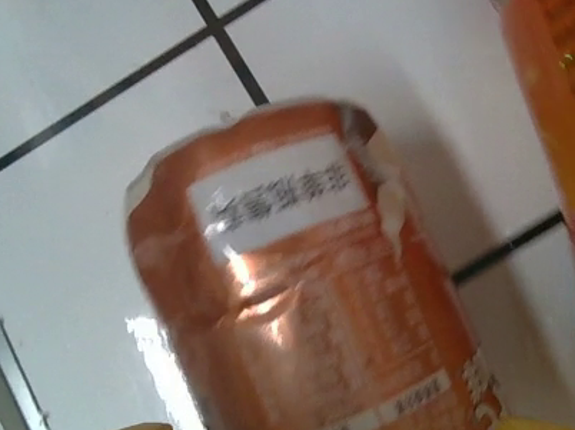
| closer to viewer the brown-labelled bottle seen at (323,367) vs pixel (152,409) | The brown-labelled bottle seen at (323,367) |
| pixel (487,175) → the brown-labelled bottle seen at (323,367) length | 83 millimeters |
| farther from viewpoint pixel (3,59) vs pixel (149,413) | Pixel (3,59) |
